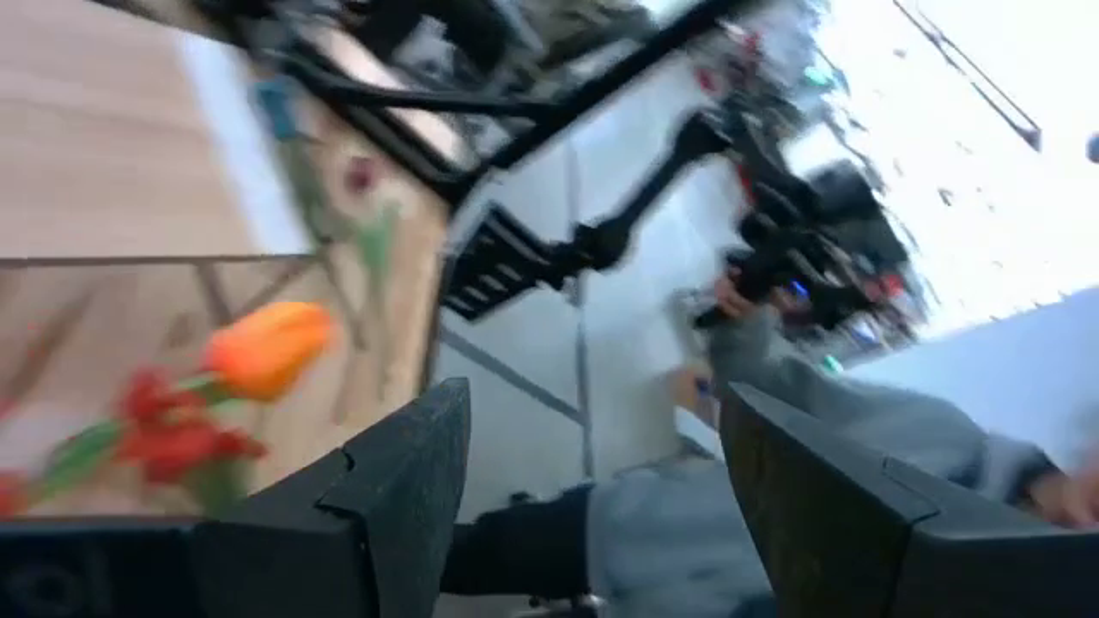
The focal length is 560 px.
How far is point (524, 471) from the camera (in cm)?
206.5
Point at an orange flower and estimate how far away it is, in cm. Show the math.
Position in the image: (261, 351)
Endpoints: (225, 387), (310, 302)
Apparent span = √((310 − 225)² + (387 − 302)²) = 120 px
Actual span ≈ 4.4 cm
Depth = focal length × actual span ÷ apparent span = 560 × 4.4 ÷ 120 = 20.5 cm
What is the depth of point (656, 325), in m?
3.691
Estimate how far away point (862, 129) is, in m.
4.297
